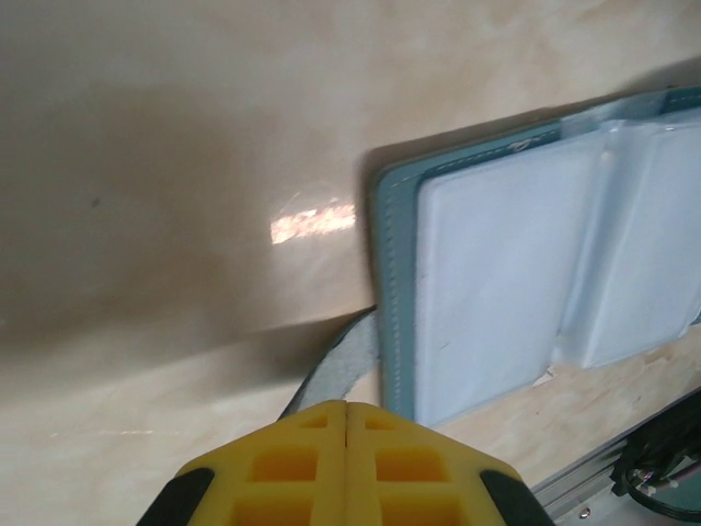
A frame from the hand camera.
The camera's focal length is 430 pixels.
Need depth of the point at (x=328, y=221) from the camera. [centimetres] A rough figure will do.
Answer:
Somewhere near 10 cm.
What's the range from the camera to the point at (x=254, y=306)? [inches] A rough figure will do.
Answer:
I'd say 4 in.
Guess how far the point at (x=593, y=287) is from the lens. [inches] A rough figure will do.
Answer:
Close to 6 in.
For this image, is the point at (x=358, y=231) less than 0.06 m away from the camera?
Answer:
no
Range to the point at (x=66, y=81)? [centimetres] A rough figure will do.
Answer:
7 cm, roughly.
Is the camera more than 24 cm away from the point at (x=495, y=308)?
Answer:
no
